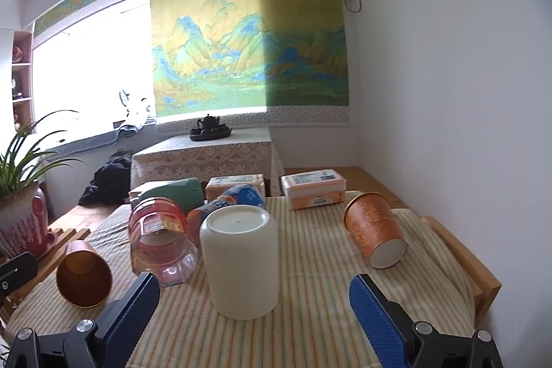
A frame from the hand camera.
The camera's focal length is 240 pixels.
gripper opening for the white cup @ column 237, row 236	2.7 in.
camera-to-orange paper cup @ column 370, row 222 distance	10.8 in.
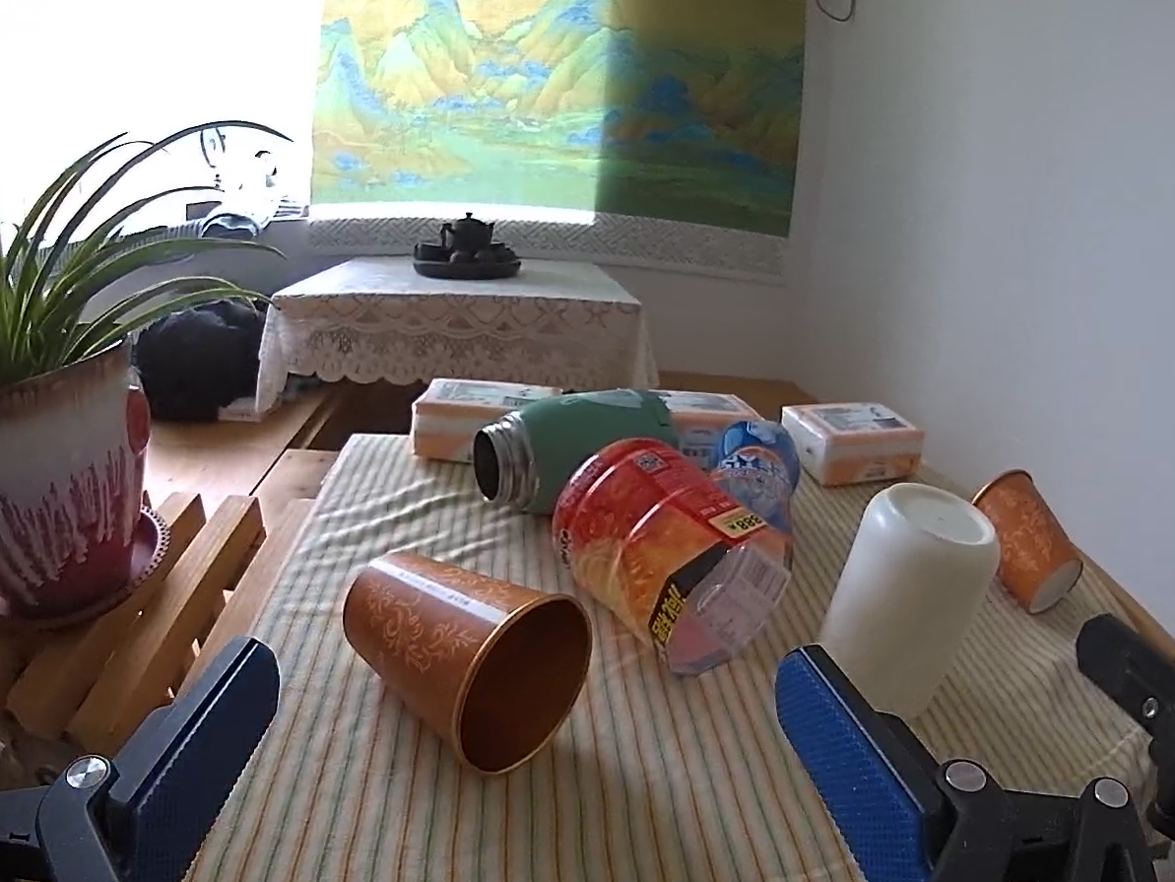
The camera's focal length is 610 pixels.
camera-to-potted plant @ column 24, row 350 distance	9.4 in.
